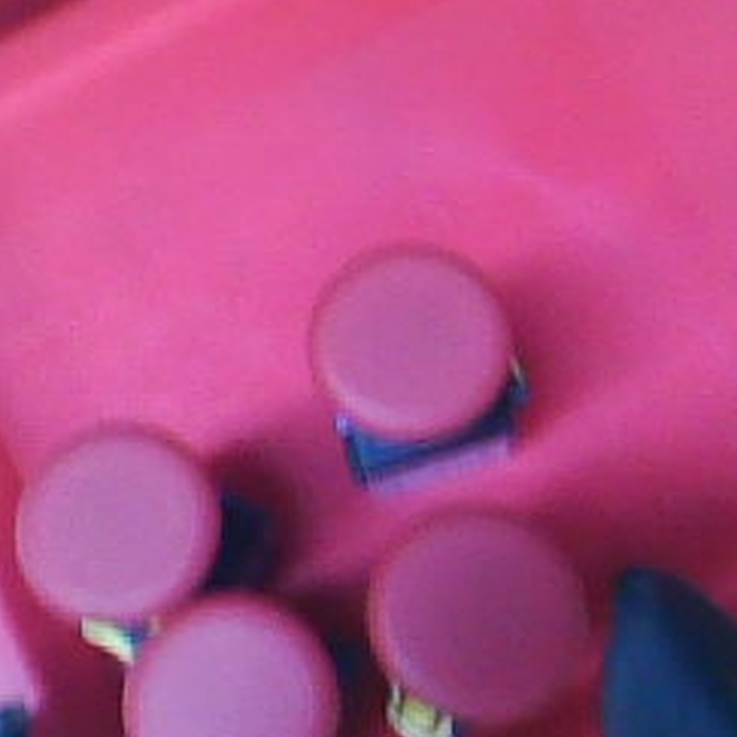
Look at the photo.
Judging by the image, how wide do you think the red button @ (477,608) is? A rough figure will do.
Answer: 4 cm
How much distance separates the camera from the red button @ (477,608)?
1: 17 cm
2: 26 cm
3: 8 cm
4: 12 cm
Answer: 2
